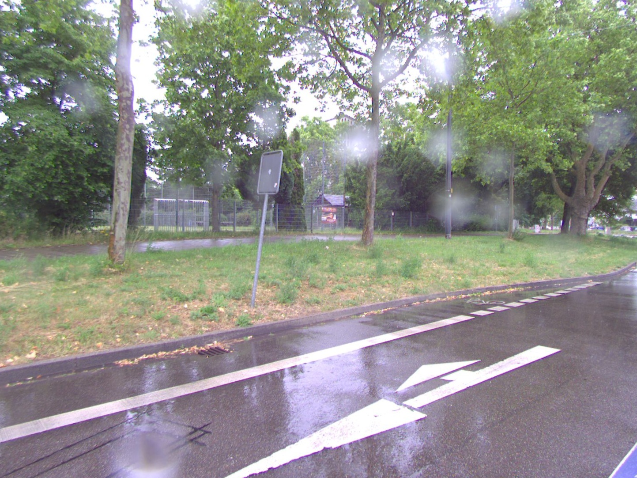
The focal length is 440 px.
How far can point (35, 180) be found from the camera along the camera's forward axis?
1319 cm

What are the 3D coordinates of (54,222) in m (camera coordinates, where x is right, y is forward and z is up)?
(-9.12, 14.81, 0.54)

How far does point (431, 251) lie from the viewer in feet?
49.3

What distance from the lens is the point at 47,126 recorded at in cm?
1361

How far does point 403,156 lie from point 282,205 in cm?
1016

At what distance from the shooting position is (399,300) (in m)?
8.75

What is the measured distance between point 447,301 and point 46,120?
13288mm

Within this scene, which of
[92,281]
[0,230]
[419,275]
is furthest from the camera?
[0,230]

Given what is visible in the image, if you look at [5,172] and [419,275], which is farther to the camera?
[5,172]

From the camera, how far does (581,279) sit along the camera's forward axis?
1300cm

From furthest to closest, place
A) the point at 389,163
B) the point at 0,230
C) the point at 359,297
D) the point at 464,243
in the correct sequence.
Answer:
the point at 389,163 → the point at 464,243 → the point at 0,230 → the point at 359,297

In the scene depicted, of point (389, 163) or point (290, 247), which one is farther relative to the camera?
point (389, 163)

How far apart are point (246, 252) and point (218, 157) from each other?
20.4 ft

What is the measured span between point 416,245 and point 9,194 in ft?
44.3

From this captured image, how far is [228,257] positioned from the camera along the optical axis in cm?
1033

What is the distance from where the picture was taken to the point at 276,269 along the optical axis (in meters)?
9.68

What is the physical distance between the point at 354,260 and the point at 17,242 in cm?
992

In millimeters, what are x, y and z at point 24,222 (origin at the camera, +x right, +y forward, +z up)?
(-9079, 13171, 470)

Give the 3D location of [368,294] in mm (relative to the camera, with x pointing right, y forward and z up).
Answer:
(983, 8755, -1046)

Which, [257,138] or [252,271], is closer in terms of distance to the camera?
[252,271]

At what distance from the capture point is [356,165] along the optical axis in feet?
99.2

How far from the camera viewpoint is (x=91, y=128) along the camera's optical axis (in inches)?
579

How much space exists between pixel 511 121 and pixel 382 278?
48.4ft
